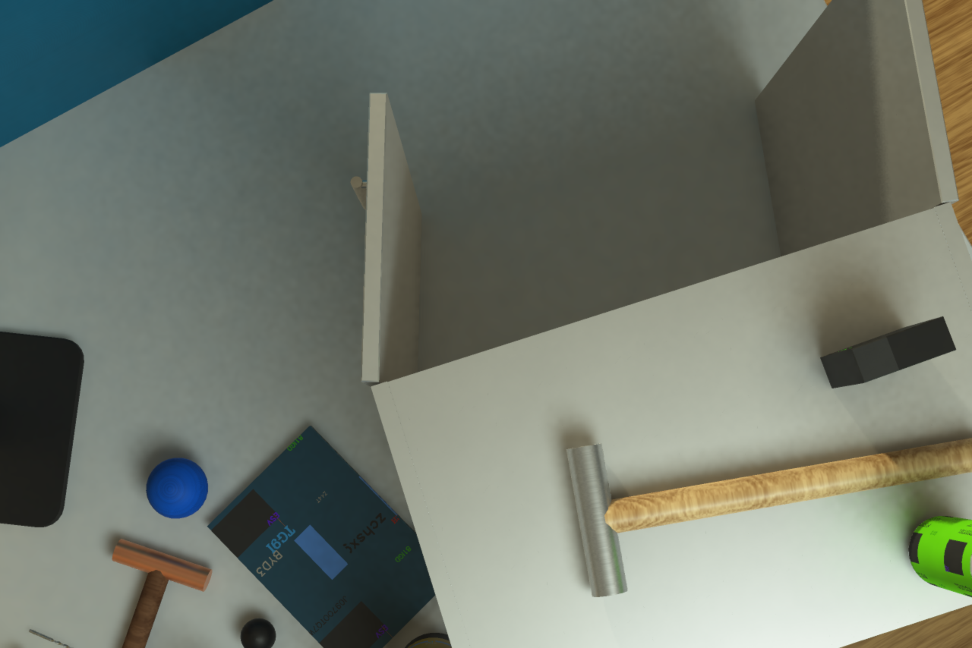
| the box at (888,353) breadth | 0.03 m. |
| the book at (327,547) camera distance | 1.49 m. |
